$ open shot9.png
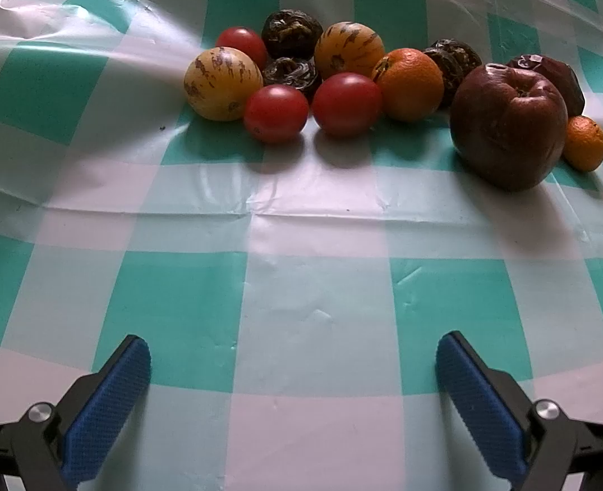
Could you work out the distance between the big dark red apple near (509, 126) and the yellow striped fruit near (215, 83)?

15.0 centimeters

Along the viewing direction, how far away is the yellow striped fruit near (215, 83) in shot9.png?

16.6 centimeters

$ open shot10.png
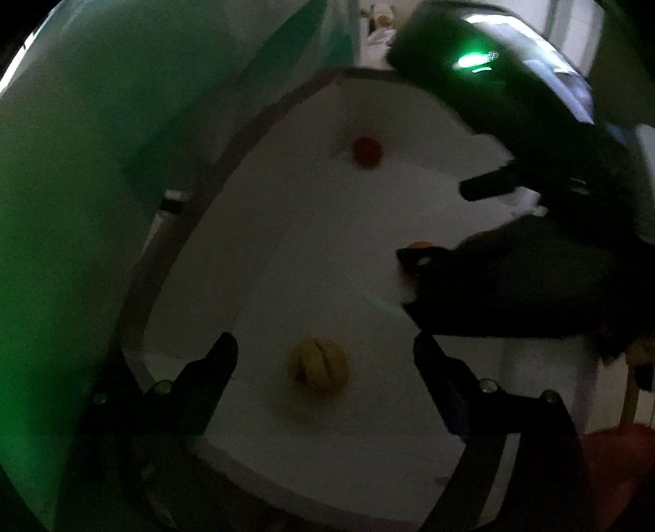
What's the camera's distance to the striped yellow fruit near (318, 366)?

17.6 centimeters

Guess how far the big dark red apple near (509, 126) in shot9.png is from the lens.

13.5 centimeters

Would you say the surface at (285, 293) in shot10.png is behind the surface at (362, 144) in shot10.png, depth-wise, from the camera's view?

No

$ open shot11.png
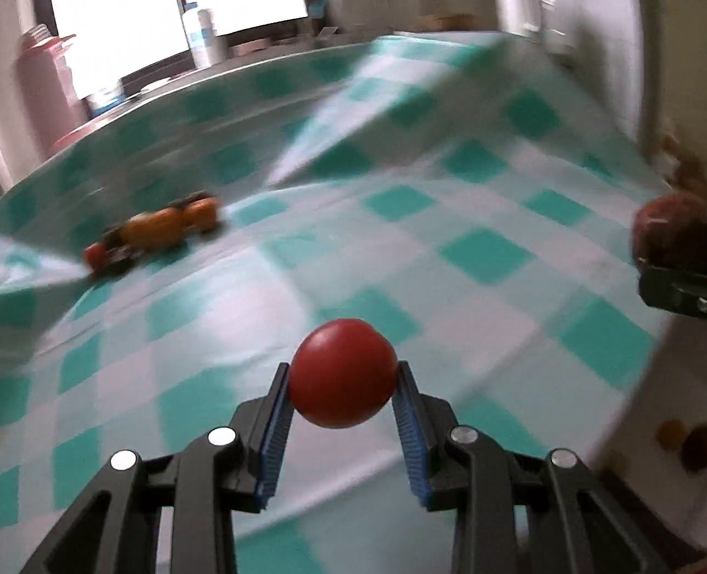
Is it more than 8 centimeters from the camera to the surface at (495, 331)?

Yes

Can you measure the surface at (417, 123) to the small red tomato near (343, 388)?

35.3 centimeters

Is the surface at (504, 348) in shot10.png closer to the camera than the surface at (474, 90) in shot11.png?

Yes

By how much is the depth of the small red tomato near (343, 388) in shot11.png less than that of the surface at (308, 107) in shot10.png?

11.3 centimeters

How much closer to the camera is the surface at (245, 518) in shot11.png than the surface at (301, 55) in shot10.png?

2.5 centimeters

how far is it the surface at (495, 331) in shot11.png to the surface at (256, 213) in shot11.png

28.1 centimeters

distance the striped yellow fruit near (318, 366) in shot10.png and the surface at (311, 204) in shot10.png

17.3 centimeters

